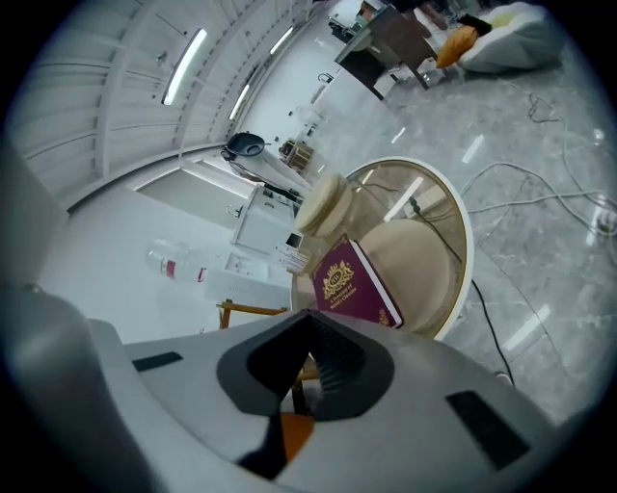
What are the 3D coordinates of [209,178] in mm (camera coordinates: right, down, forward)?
(-2385, -1491, 2894)

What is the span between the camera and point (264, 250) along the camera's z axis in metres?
1.833

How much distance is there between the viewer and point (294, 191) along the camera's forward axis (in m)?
1.821

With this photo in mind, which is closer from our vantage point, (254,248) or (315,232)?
(315,232)

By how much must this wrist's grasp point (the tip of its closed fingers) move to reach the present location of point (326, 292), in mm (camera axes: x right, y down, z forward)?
(43, 65, 223)

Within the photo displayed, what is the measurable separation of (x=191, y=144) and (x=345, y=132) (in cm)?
400.6

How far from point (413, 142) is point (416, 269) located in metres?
1.023

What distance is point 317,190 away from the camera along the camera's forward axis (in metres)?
0.464

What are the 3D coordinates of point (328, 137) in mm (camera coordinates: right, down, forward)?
(381, -2295, 2800)

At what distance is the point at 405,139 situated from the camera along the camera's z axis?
906mm

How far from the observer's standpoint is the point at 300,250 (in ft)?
1.755

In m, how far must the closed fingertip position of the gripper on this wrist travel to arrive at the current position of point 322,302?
0.242

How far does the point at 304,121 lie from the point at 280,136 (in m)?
1.101

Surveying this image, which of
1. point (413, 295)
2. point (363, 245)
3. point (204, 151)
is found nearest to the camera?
point (413, 295)

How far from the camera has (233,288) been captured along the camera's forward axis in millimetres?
920

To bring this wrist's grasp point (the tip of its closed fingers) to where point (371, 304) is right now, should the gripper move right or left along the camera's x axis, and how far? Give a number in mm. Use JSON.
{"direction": "right", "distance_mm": 108}

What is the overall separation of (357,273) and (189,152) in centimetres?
494.5

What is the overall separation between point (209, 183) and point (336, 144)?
2793 mm

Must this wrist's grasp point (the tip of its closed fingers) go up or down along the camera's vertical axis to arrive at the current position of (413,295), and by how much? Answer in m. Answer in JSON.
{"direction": "down", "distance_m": 0.117}

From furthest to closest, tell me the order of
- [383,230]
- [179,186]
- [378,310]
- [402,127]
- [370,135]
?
[179,186] > [370,135] > [402,127] > [383,230] > [378,310]

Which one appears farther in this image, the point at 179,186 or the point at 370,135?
the point at 179,186

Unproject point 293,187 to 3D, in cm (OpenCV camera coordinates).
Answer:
(-22.1, -69.6, 179.5)

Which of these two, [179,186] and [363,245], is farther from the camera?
[179,186]

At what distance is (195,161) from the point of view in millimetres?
2988

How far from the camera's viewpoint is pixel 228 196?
2.808 meters

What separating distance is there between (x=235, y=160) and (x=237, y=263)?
1279 mm

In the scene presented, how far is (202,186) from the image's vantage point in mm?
2561
